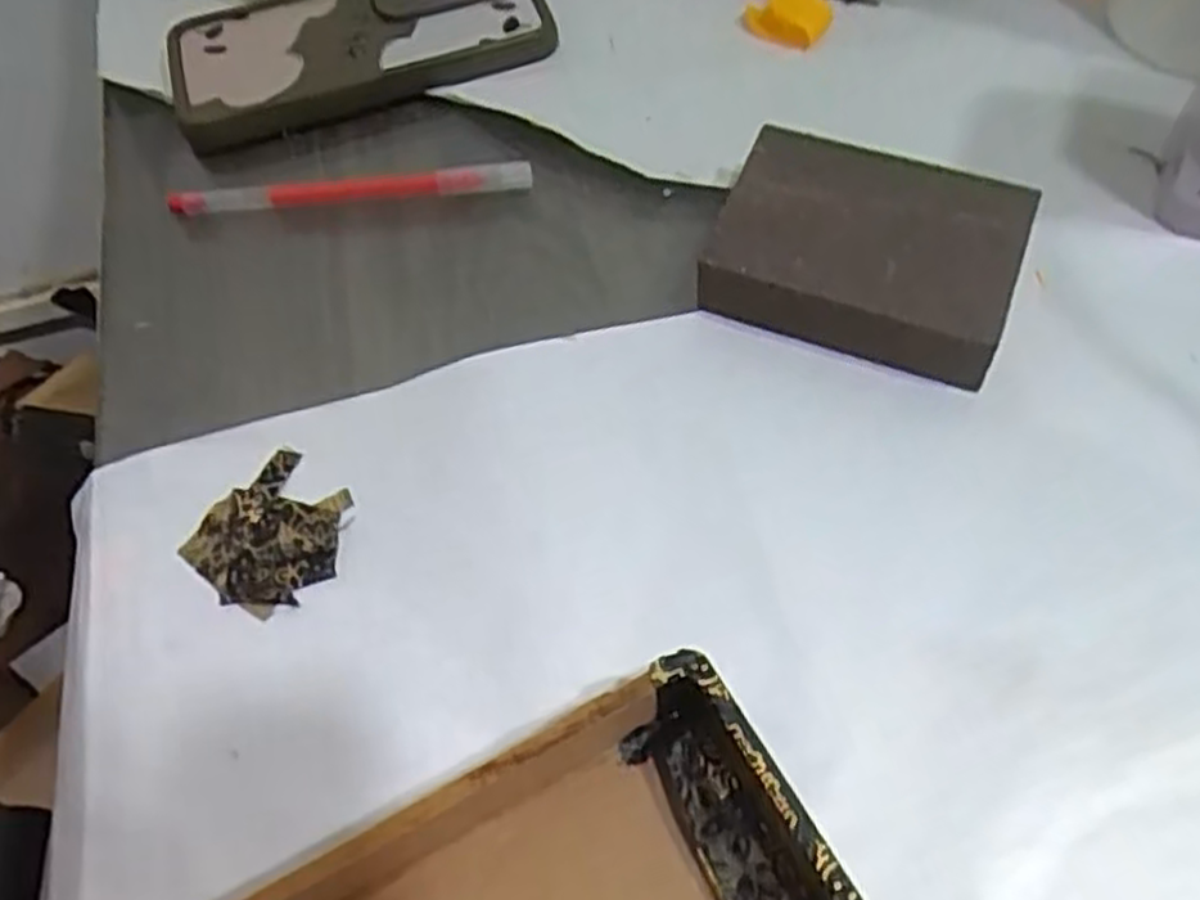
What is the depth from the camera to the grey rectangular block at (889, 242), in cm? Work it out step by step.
Opposite edges: (717, 214), (1012, 298)
Real span across the view ~ 10.3 cm
Span in pixels = sqrt((1012 - 717)**2 + (298 - 214)**2) = 307 px
Focal length ~ 970 px
Distance from the camera = focal length * real span / span in pixels = 970 * 10.3 / 307 = 32.5 cm
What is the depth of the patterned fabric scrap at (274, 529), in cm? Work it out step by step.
Opposite edges: (219, 601), (349, 489)
Real span across the view ~ 5.3 cm
Span in pixels = sqrt((349 - 219)**2 + (601 - 489)**2) = 172 px
Distance from the camera = focal length * real span / span in pixels = 970 * 5.3 / 172 = 29.9 cm
